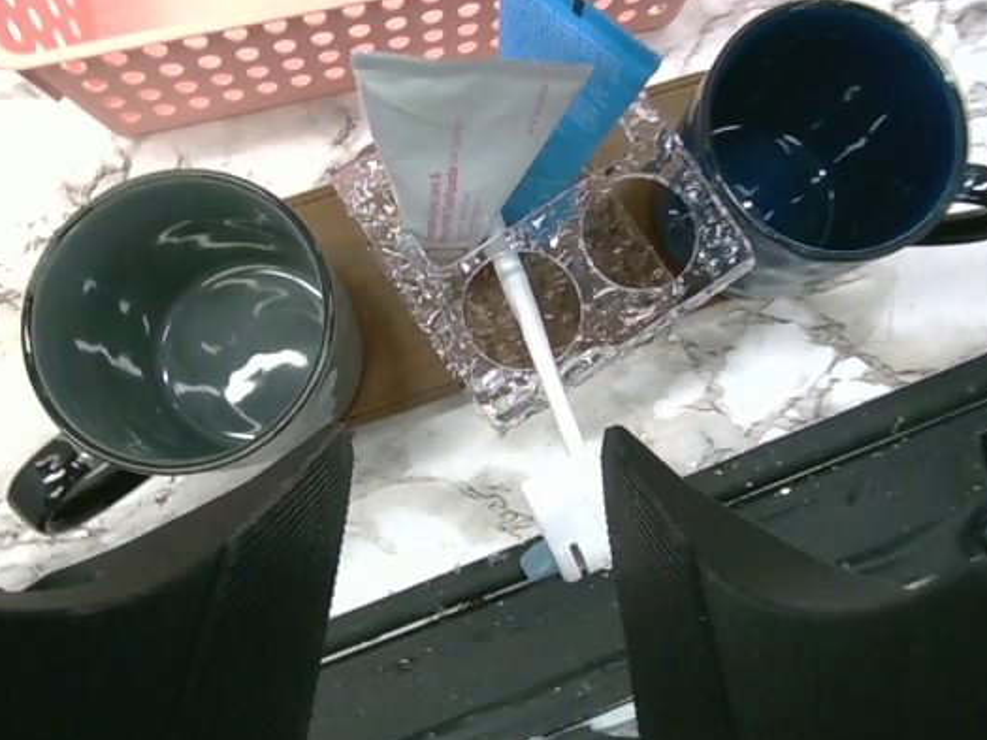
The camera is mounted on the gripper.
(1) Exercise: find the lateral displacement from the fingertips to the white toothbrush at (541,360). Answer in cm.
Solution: 1.6 centimeters to the right.
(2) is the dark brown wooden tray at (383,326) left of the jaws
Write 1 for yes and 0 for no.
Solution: 1
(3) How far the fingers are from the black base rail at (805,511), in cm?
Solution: About 24.0 centimeters.
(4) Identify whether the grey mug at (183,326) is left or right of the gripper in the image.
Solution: Left.
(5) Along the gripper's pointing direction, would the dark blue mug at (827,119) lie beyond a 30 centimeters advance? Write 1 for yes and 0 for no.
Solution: 0
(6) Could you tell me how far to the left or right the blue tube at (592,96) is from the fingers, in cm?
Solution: 2.8 centimeters to the right.
